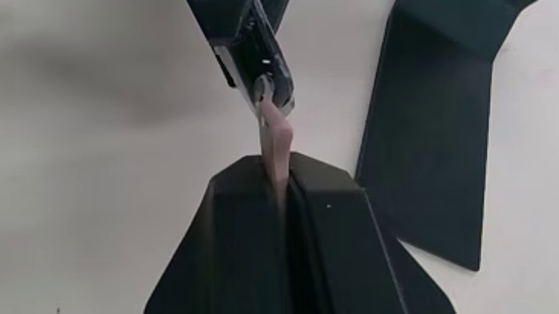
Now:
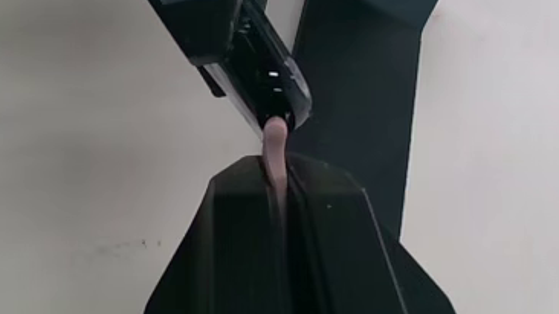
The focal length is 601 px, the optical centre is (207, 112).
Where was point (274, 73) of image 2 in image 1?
moved
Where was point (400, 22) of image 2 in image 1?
[473, 52]
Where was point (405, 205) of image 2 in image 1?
[482, 226]
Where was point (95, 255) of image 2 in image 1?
hidden
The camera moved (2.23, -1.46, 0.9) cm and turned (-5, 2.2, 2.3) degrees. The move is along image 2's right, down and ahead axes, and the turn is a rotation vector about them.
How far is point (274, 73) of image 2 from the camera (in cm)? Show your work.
Match in image 1: it moved, so can't triangulate
Estimated depth ≈ 9.6 cm
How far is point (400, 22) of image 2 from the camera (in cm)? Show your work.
Match in image 1: (473, 52)
Lens distortion: small
With the camera's turn undone = (473, 52) rotated by (5, -2.2, -2.3) degrees = (446, -10)
Parallax in x = 446 - 400 = 46 px
Pixels from centre = 446 - 207 = 239 px
Depth = (focal length × move right - pixels from centre × move ahead) / parallax = (601 × 2.23 - 239 × 0.9) / 46 = (1340.23 - 215.1) / 46 = 1125.13 / 46 = 24.5 cm
